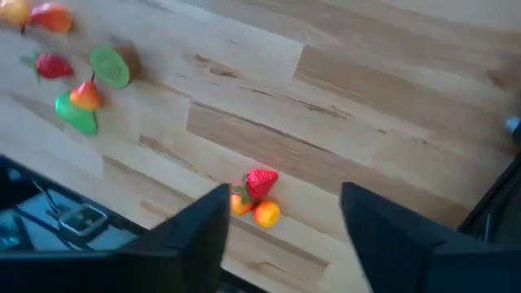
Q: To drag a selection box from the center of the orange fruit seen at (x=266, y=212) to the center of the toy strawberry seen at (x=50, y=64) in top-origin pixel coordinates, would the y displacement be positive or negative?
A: Negative
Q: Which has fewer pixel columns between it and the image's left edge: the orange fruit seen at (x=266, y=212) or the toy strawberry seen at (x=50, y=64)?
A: The toy strawberry
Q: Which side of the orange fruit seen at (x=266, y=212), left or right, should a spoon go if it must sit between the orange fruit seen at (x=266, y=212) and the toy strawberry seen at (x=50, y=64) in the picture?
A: Left
